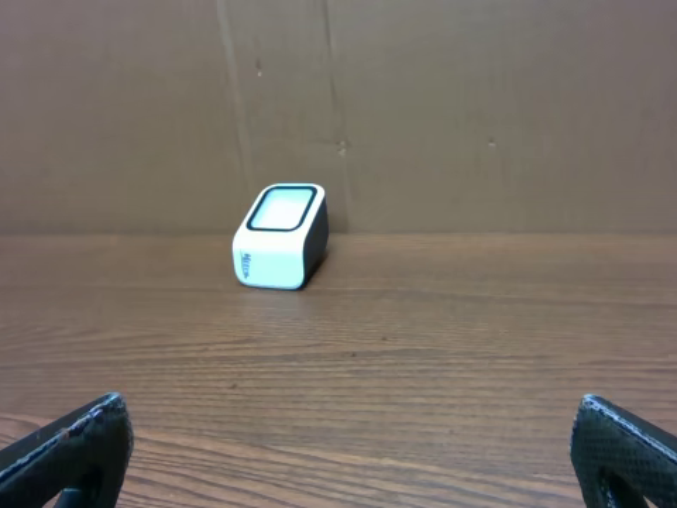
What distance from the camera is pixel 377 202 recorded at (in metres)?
0.636

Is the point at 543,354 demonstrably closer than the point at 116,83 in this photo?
Yes

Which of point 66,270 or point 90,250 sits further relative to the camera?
point 90,250

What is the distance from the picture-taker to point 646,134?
51.3 cm

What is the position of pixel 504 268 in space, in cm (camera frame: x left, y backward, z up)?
(-19.0, -51.8, -1.7)

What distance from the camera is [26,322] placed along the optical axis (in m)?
0.531

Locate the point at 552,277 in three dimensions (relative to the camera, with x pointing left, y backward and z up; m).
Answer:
(-0.233, -0.491, -0.025)

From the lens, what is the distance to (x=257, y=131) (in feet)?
2.100

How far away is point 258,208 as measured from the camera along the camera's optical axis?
0.565 metres

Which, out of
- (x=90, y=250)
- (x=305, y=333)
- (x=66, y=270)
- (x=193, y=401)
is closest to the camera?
(x=193, y=401)

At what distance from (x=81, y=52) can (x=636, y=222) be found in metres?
0.791

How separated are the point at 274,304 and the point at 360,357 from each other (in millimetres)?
140

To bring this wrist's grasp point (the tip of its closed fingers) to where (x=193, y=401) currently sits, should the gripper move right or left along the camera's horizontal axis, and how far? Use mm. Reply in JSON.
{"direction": "left", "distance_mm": 121}

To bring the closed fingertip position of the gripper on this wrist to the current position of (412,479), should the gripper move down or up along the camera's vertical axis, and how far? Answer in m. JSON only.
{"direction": "down", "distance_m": 0.109}

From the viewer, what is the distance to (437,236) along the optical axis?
61.8 cm

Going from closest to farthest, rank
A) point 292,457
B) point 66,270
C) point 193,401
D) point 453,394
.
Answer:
point 292,457 < point 453,394 < point 193,401 < point 66,270

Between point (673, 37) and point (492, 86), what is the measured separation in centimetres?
18.6

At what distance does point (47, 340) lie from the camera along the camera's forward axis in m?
0.491

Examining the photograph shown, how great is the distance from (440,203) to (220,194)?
328 mm

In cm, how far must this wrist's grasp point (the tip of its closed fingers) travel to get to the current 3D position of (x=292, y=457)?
24.8

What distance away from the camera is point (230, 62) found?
0.609 m

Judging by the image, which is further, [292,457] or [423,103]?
[423,103]

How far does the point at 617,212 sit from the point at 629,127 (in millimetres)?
103

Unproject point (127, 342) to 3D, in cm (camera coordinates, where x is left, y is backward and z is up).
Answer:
(21.5, -47.0, -9.0)

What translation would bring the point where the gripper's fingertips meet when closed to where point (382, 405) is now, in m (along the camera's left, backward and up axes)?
(-0.033, -0.257, -0.082)

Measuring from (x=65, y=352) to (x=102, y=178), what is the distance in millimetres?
371

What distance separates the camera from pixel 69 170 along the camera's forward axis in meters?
0.756
